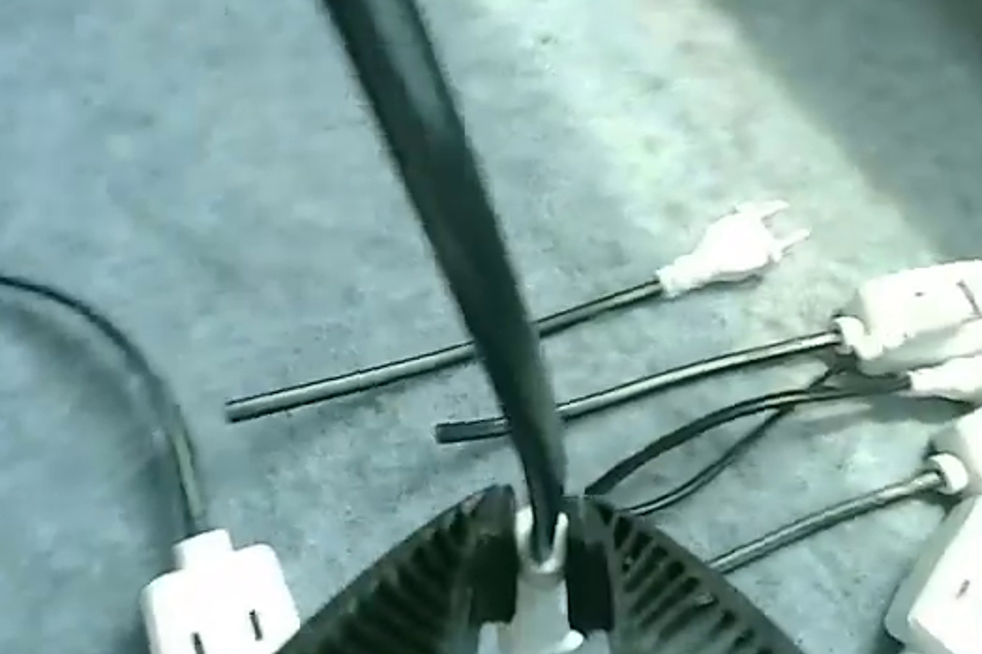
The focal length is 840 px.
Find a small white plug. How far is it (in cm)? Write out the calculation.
Pixel: (737, 250)
Edge pixels: (709, 228), (747, 276)
Size in pixels = √((747 − 709)² + (276 − 228)²) = 61 px
True size ≈ 2.0 cm
Distance from the camera = focal length × true size ÷ size in pixels = 840 × 2.0 ÷ 61 = 27.5 cm
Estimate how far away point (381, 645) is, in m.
0.092
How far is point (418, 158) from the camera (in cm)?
6.4
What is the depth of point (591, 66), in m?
0.289
